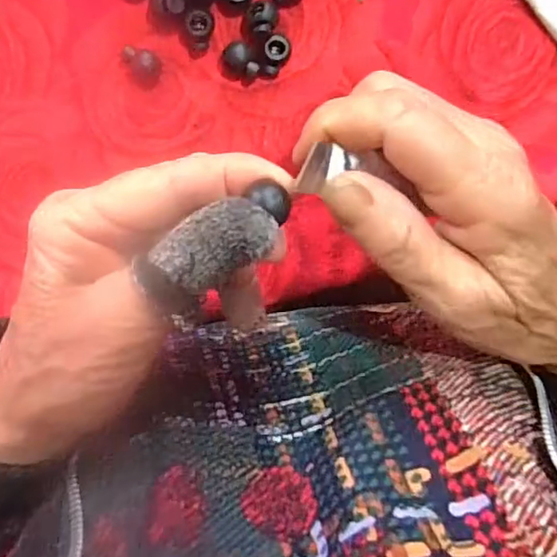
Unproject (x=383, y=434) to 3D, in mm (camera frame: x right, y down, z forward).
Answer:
(35, 52, 213)

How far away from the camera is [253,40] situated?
0.798ft

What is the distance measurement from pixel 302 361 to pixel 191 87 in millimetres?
137

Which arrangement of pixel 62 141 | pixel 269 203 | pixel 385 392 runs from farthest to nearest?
1. pixel 62 141
2. pixel 385 392
3. pixel 269 203

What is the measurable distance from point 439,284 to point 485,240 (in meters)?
0.02

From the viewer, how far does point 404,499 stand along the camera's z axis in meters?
0.19

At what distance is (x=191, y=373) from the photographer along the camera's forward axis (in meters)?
0.24

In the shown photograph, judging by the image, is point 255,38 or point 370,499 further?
point 255,38

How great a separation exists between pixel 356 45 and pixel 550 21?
0.09 m

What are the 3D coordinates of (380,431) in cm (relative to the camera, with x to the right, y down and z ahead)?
(3.5, 5.1, 21.4)

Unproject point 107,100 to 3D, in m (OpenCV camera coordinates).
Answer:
(-0.083, -0.086, 0.254)

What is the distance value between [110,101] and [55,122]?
28 mm

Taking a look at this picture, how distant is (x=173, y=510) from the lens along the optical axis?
19.0cm

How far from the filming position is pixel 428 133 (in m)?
0.17

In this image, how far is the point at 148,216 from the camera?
7.13 inches

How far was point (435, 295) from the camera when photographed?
7.15 inches

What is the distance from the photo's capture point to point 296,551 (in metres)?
0.19

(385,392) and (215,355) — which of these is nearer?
(385,392)

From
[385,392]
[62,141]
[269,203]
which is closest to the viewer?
[269,203]

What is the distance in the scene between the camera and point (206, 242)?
17.5cm

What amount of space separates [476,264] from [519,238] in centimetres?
1.5

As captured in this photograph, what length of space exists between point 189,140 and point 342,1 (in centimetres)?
10.0

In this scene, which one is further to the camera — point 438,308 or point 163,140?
point 163,140
